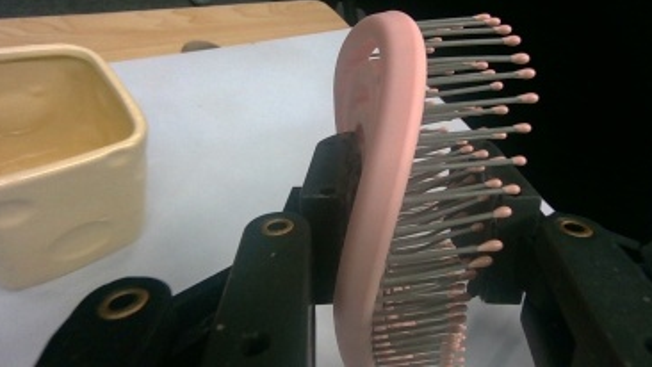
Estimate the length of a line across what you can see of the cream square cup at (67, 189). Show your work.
Real size ~ 13.2 cm
Opposite edges: (67, 45), (67, 273)
Apparent size = 273 - 45 = 228 px
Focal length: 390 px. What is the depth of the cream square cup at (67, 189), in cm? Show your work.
Distance from the camera = focal length * real size / apparent size = 390 * 13.2 / 228 = 22.6 cm
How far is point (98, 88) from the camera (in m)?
0.223
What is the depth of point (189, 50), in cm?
42.9
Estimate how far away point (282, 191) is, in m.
0.340
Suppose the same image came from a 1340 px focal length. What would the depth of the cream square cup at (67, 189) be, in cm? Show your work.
Distance from the camera = focal length * real size / apparent size = 1340 * 13.2 / 228 = 77.6 cm
